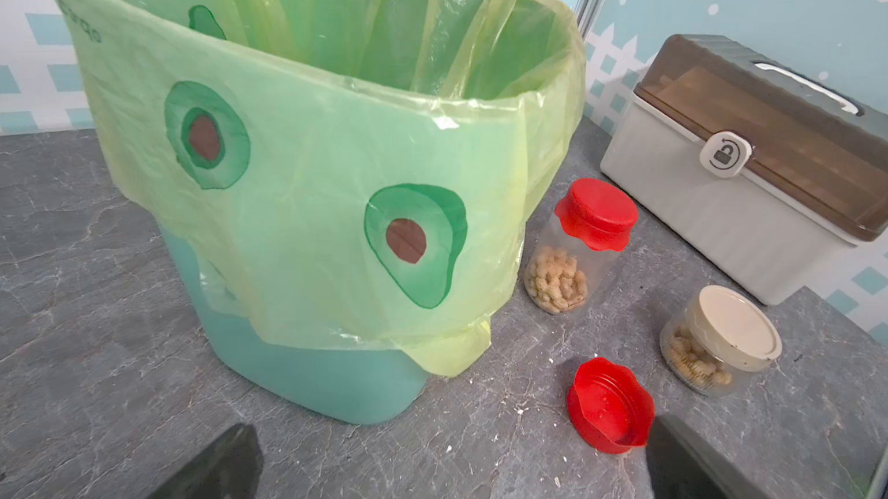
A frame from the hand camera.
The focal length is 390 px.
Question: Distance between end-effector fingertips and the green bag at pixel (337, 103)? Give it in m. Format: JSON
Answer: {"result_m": 0.093}

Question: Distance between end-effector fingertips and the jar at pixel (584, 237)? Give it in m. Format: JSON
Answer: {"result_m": 0.285}

